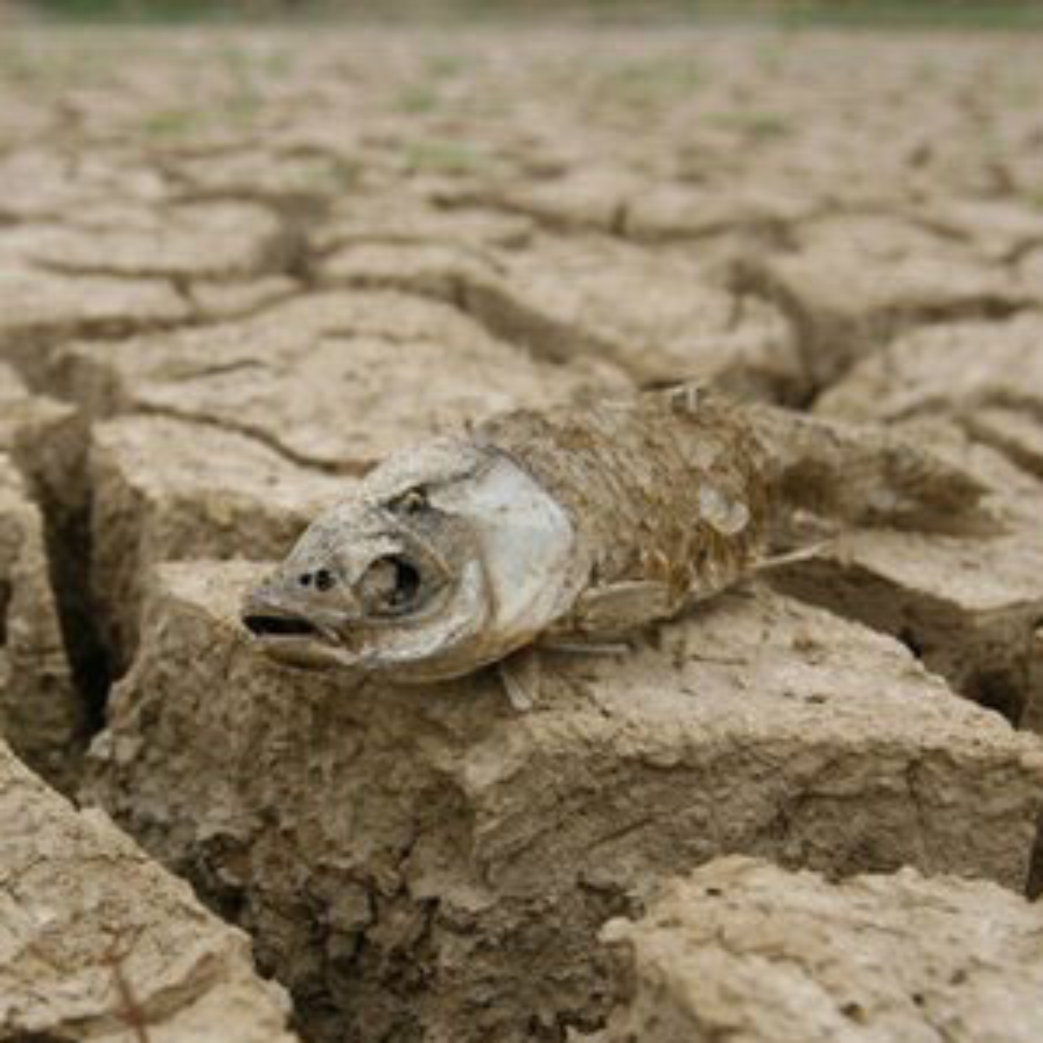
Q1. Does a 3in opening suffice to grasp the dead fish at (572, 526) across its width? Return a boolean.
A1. True

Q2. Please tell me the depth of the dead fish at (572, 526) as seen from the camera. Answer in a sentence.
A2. The dead fish at (572, 526) has a depth from the camera of 33cm.

